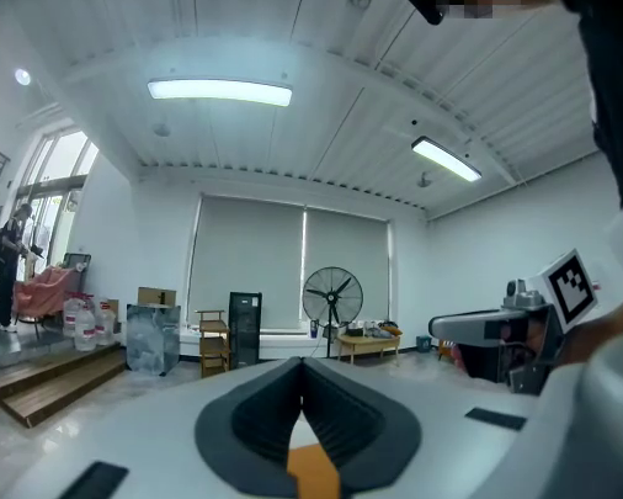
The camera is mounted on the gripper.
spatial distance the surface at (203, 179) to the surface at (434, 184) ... 3.72 meters
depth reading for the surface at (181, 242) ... 2.37 meters
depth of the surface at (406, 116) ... 1.68 meters
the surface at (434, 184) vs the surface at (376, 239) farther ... the surface at (376, 239)
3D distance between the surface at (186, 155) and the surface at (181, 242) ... 1.28 meters
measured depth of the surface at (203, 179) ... 2.57 meters
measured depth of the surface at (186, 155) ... 2.27 meters
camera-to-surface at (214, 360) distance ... 1.92 meters
